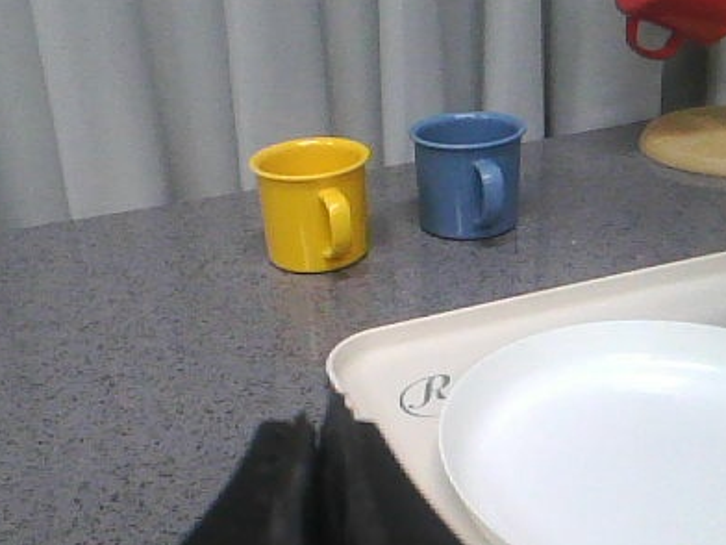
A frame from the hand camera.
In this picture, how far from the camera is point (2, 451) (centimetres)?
42.3 centimetres
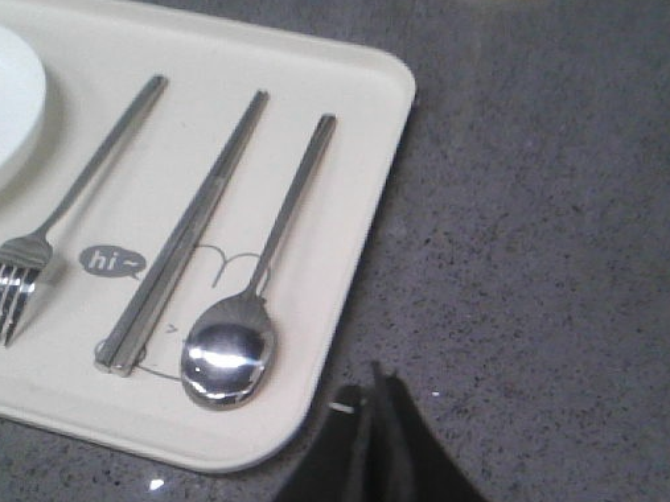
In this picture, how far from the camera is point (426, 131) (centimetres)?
37.0 centimetres
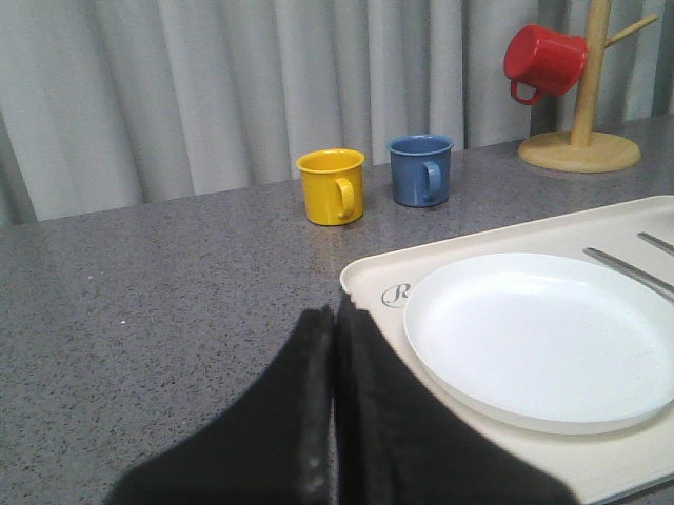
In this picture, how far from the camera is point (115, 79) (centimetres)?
63.5 centimetres
